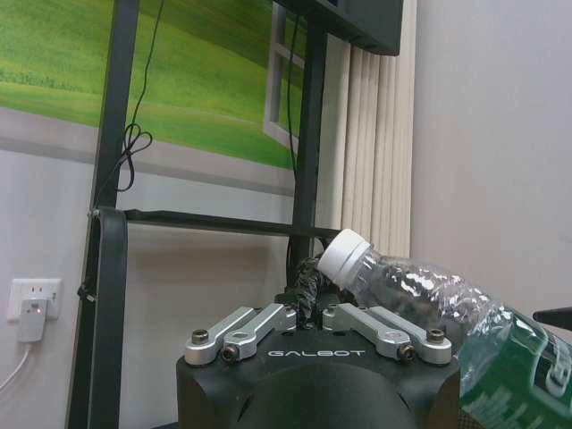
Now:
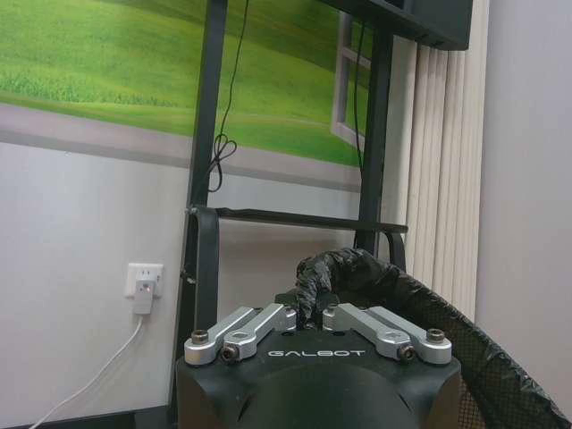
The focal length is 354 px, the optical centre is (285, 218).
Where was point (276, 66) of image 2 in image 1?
[202, 56]
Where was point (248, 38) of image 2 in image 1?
[170, 22]
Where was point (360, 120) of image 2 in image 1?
[294, 120]
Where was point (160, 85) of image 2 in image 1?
[58, 64]
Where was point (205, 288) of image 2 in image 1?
[106, 307]
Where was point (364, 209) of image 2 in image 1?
[298, 214]
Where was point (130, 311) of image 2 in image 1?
[13, 339]
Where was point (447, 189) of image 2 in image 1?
[380, 194]
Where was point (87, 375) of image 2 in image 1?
out of view
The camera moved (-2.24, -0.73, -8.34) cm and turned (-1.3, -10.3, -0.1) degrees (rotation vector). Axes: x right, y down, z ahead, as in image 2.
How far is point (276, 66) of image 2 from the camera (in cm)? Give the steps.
In image 1: (202, 56)
Lens distortion: small
Without the rotation = (202, 56) rotated by (1.3, 10.3, 0.1) degrees = (267, 50)
Parallax in y = 50 - 66 = -16 px
Pixels from centre = 50 - 218 = -168 px
Depth = (focal length * move down - pixels from centre * move ahead) / parallax = (354 * (-0.73) - (-168) * (-8.34)) / (-16) = (-258.42 - 1401.12) / (-16) = -1659.54 / (-16) = 103.7 cm
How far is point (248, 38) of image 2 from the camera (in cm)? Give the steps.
In image 1: (170, 22)
Lens distortion: small
Without the rotation = (170, 22) rotated by (1.3, 10.3, 0.1) degrees = (237, 19)
Parallax in y = 19 - 38 = -19 px
Pixels from centre = 19 - 218 = -199 px
Depth = (focal length * move down - pixels from centre * move ahead) / parallax = (354 * (-0.73) - (-199) * (-8.34)) / (-19) = (-258.42 - 1659.66) / (-19) = -1918.08 / (-19) = 101.0 cm
